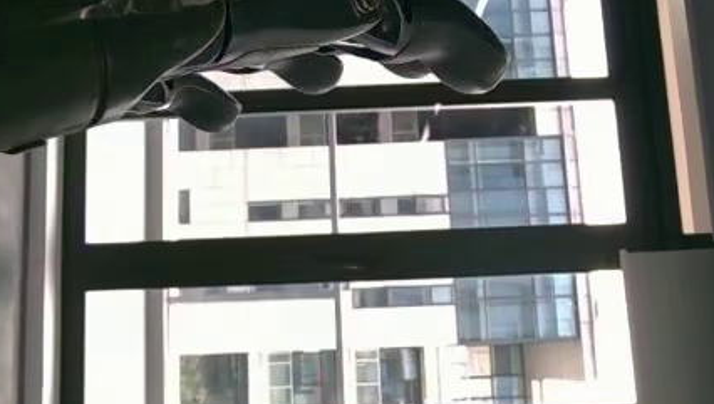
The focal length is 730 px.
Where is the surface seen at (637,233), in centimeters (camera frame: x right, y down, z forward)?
(75.9, 9.1, 199.5)

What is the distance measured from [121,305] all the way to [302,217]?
57.8 centimetres

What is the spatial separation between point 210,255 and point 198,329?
0.698 feet

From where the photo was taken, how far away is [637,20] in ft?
6.97

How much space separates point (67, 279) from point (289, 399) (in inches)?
28.25

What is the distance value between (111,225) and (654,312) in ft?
4.92

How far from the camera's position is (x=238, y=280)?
2.01m

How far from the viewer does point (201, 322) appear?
201.8cm

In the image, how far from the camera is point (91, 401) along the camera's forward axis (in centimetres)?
193.9

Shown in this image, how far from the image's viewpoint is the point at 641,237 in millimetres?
1993

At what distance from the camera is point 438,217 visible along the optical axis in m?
2.06

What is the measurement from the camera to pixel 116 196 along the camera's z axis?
2.08 m

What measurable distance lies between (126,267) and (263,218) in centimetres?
41.5

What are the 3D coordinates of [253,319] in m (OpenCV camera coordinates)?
(-0.295, 0.335, 2.020)

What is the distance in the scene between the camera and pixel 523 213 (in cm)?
204.9

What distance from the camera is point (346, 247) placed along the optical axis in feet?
6.61

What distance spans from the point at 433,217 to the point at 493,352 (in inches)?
16.23

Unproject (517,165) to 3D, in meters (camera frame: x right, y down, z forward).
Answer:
(0.448, -0.100, 2.079)
